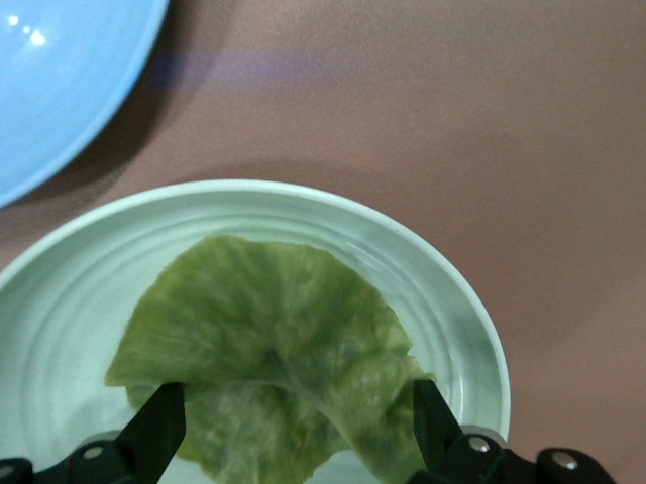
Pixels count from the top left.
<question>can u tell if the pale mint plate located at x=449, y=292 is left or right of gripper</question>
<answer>Right.</answer>
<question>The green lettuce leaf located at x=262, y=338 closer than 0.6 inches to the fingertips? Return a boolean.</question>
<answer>False</answer>
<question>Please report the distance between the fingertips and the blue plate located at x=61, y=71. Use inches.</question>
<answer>5 inches.</answer>
